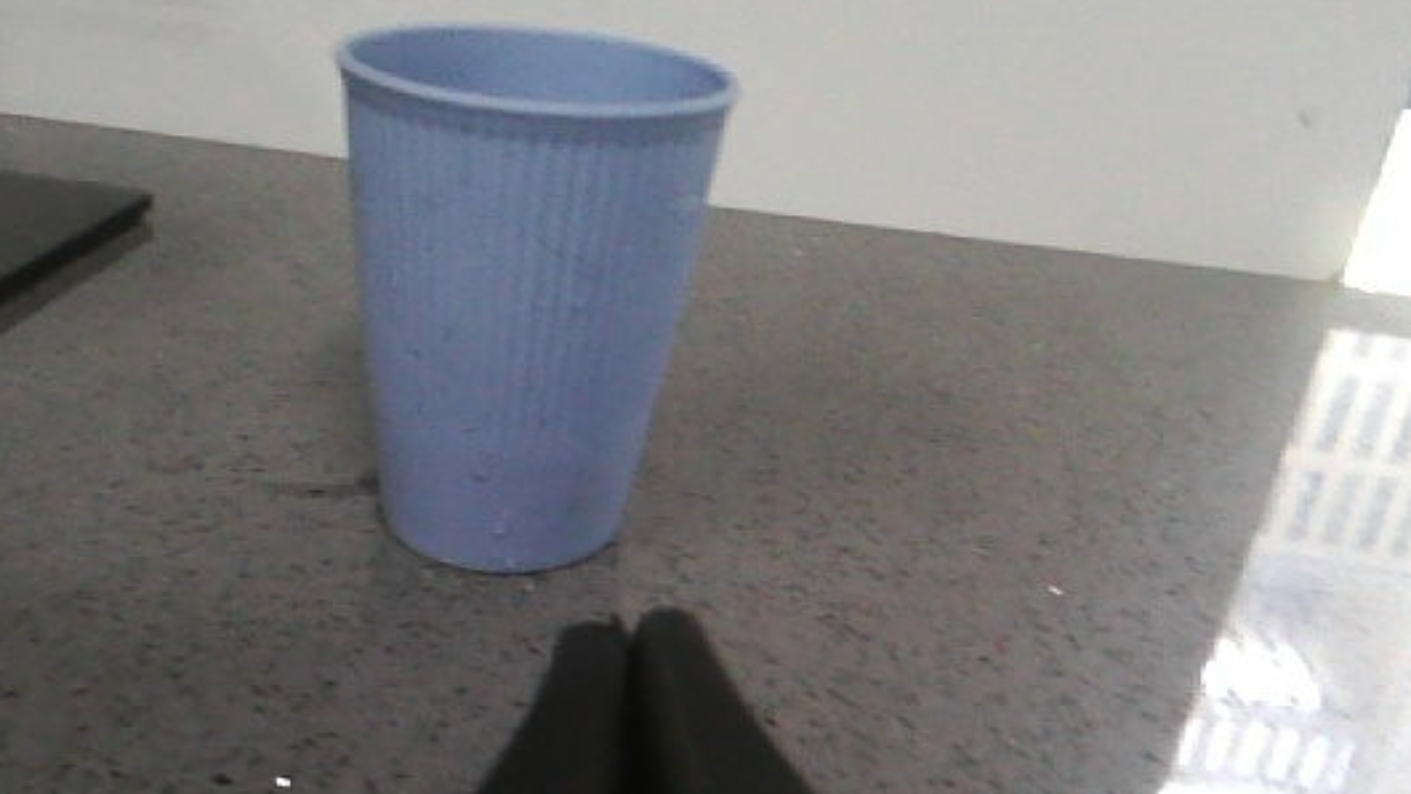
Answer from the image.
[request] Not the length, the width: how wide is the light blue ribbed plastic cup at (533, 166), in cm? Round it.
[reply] 7
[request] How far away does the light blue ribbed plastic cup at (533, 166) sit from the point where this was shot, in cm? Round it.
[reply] 24
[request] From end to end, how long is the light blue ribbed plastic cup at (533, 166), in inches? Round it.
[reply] 5
